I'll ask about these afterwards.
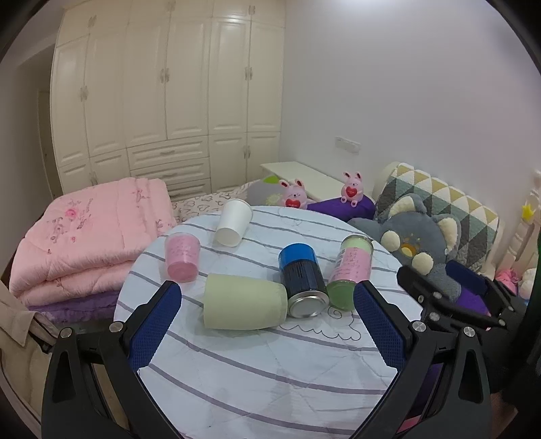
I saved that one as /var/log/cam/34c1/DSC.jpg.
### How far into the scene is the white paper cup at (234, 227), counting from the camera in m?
Roughly 0.402 m.

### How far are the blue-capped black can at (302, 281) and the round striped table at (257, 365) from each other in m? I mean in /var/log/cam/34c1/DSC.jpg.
Roughly 0.127 m.

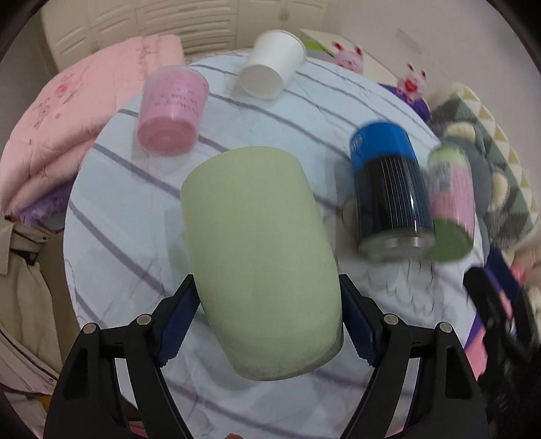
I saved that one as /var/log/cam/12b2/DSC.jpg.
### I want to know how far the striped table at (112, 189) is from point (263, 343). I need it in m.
Roughly 0.178 m.

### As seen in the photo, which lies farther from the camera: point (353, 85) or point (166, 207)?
Point (353, 85).

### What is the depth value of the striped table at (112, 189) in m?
Roughly 0.151 m.

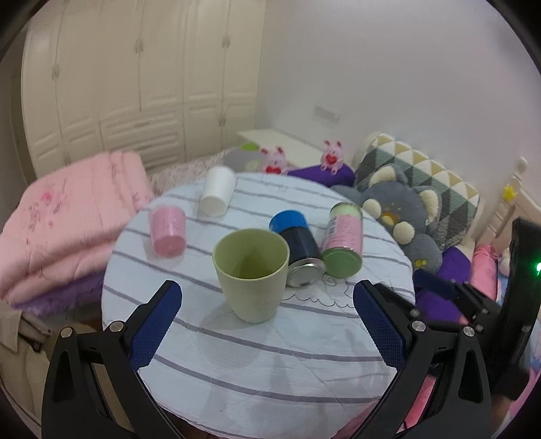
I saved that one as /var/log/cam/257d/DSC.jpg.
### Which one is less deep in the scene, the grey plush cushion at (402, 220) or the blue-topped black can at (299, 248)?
The blue-topped black can.

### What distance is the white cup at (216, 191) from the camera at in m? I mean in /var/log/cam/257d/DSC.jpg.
Roughly 0.377 m.

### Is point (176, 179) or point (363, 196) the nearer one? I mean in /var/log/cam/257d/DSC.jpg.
Point (363, 196).

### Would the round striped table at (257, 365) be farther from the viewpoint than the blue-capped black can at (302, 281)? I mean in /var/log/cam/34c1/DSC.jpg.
No.

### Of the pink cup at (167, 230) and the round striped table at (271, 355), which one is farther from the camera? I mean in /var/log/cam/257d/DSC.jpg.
The pink cup.

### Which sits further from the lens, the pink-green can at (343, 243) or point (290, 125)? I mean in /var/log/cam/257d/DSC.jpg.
Point (290, 125).

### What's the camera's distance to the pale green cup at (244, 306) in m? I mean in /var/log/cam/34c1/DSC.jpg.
Roughly 0.236 m.

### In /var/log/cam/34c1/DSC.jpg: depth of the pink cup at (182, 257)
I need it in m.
Roughly 0.312 m.

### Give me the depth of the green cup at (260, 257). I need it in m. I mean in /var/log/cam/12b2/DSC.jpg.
Roughly 0.082 m.

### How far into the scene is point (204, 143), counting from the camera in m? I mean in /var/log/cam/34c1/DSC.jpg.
Roughly 1.805 m.

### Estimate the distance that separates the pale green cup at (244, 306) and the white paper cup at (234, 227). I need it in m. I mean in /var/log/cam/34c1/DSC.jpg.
Roughly 0.193 m.

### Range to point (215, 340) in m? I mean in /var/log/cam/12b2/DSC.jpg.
Roughly 0.120 m.

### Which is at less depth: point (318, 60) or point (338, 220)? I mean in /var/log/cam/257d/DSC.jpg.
Point (338, 220).

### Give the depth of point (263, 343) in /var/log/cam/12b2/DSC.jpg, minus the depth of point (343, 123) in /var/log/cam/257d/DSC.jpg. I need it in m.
-1.152 m.

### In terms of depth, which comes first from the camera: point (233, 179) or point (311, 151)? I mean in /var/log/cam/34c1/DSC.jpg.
Point (311, 151).

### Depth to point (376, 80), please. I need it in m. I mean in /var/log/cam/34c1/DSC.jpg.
Roughly 0.964 m.

